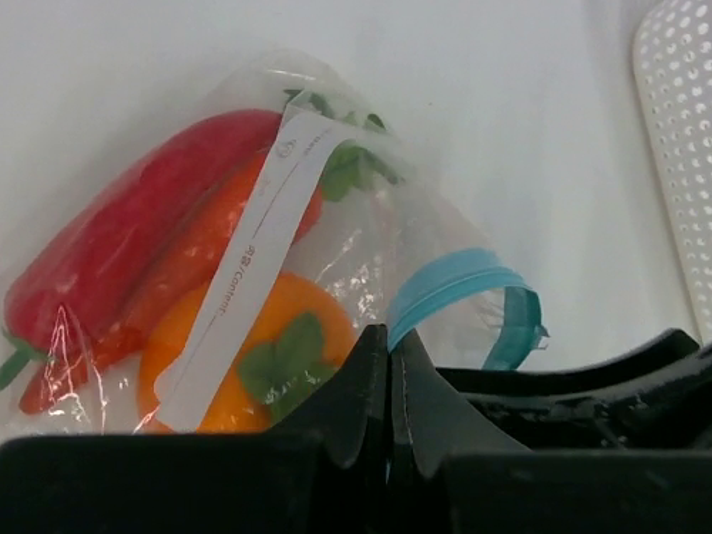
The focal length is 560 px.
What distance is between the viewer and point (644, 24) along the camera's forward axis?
1.274ft

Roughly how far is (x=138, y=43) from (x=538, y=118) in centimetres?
24.1

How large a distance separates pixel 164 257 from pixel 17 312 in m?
0.05

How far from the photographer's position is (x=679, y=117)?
36.7cm

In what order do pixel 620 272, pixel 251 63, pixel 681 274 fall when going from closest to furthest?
pixel 251 63
pixel 620 272
pixel 681 274

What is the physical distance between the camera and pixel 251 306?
0.20 m

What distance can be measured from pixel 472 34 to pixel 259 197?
0.20 metres

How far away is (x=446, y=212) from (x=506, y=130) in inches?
2.92

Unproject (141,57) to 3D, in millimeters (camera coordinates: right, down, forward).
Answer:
(-95, -93, 252)

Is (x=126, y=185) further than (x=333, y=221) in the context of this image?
No

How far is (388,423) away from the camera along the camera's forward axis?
0.283ft

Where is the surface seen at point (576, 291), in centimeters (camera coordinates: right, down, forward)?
(14.6, 1.6, 36.2)

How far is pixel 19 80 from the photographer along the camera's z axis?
23.1cm

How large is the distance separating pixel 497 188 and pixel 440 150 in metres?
0.05

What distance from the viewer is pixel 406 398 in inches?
3.67

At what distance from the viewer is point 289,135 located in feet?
0.76

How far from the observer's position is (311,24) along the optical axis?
0.950ft

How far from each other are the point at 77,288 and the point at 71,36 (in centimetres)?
11.1

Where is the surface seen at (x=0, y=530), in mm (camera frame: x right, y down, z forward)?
(-20, 15, 32)

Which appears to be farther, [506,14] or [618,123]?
[618,123]

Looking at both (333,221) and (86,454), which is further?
(333,221)

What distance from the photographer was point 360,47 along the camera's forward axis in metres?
0.30

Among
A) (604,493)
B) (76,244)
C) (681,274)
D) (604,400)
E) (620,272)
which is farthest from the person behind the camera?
(681,274)
